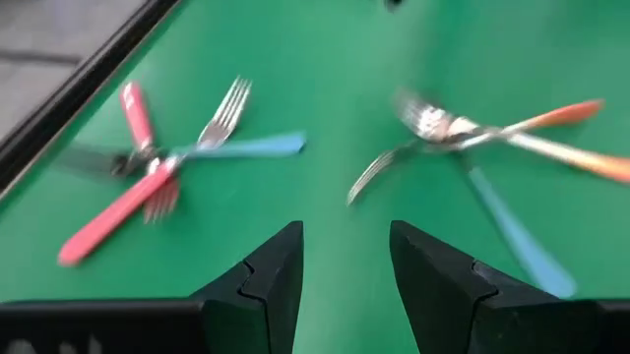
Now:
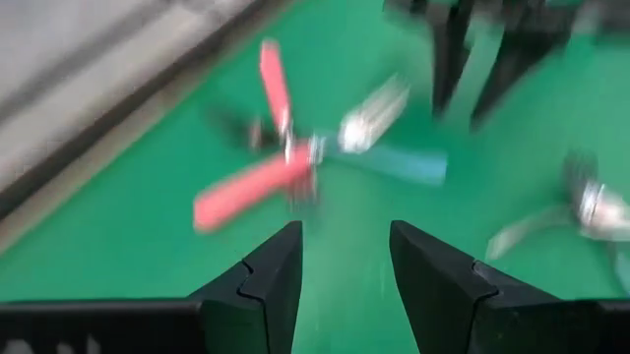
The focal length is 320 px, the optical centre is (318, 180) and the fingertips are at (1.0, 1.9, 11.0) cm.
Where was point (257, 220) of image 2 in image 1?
[124, 239]
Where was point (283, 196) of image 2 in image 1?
[144, 210]
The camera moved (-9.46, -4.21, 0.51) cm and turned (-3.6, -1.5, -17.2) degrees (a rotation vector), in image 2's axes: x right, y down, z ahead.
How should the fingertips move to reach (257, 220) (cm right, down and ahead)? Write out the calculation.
Match in image 1: (124, 239)
Lens distortion: small
Corrected for the turn = (124, 239) rotated by (3.6, 1.5, 17.2) degrees = (130, 161)
Disparity in x = 130 - 257 = -127 px
Pixels from centre = 130 - 318 = -188 px
Depth = (focal length * move right - pixels from centre * move ahead) / disparity = (320 * (-9.46) - (-188) * 0.51) / (-127) = (-3027.2 - (-95.88)) / (-127) = -2931.32 / (-127) = 23.1 cm
Right of the camera = (x - centre x) * depth / focal length = (257 - 318) * 23.1 / 320 = -4.4 cm
Down from the camera = (y - centre y) * depth / focal length = (220 - 180) * 23.1 / 320 = 2.9 cm
Offset = (right, down, depth) - fingertips = (-4.4, 2.9, 23.1) - (1.0, 1.9, 11.0) = (-5.4, 1.0, 12.1) cm
Would the fingertips close on that exact spot? no
